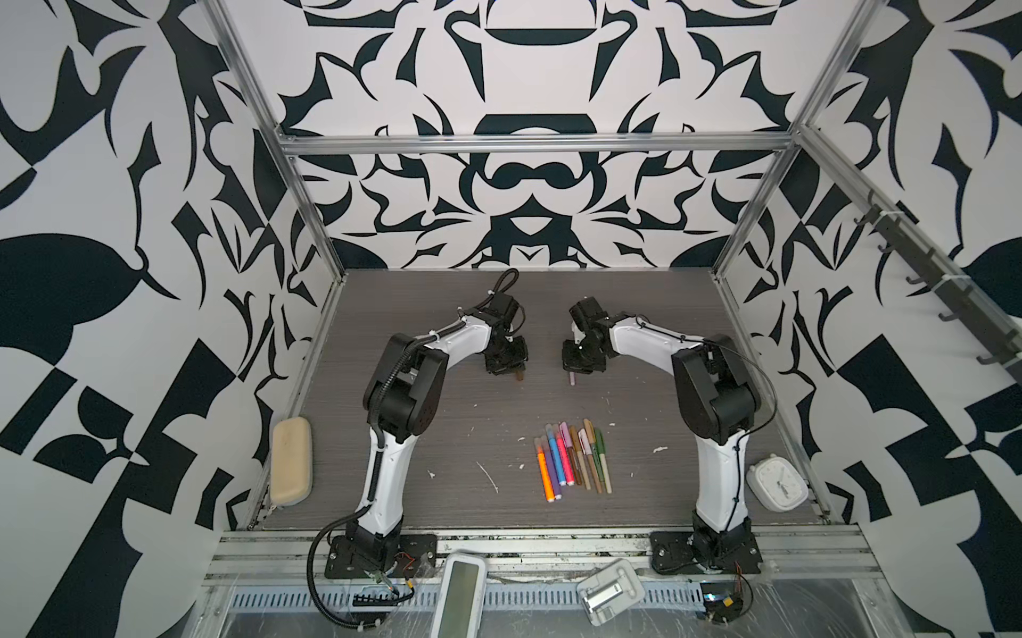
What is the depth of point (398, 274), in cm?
127.8
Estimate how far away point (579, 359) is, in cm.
89.7
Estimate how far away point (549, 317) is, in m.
0.883
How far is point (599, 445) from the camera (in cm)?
88.0
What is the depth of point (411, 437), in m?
0.586
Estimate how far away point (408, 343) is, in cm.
61.0
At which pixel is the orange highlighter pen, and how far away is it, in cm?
(544, 474), 83.9 cm
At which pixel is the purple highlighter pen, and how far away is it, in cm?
(553, 474), 84.0 cm
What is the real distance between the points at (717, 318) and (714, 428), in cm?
67.9
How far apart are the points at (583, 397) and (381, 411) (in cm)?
53.4
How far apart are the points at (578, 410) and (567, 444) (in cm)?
9.1
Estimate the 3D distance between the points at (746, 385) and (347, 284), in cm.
106.1
